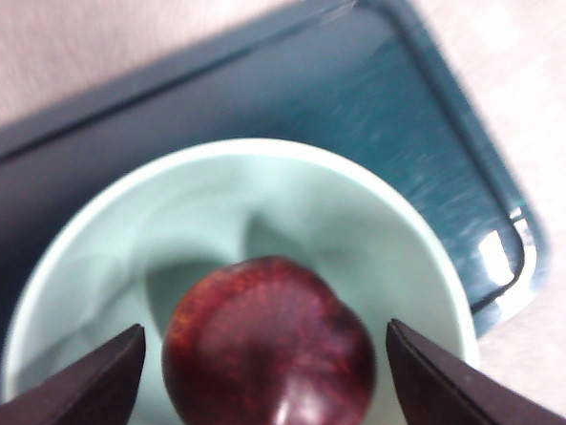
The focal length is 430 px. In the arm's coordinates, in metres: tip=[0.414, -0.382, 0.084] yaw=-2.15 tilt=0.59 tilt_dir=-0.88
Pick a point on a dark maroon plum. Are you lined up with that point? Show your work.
Dark maroon plum: at (270, 360)
Spot straight below the gripper: (271, 334)
Error right in the image ~ -0.003 m
Error up in the image ~ -0.006 m
Image right, in the arm's axes = (cos(yaw), sin(yaw)) = (cos(-2.15), sin(-2.15)) = (-0.547, -0.837)
Image up, in the arm's axes = (-sin(yaw), cos(yaw)) = (0.837, -0.547)
Move = error right * image right + error up * image up = -0.003 * (-0.547, -0.837) + (-0.006) * (0.837, -0.547) = (-0.003, 0.006) m
Goal = tip + move = (0.414, -0.382) + (-0.003, 0.006) = (0.411, -0.376) m
Length of the move = sqrt((-0.003)**2 + 0.006**2) = 0.007 m
Lined up (within 0.02 m)? 0.007 < 0.02, so yes
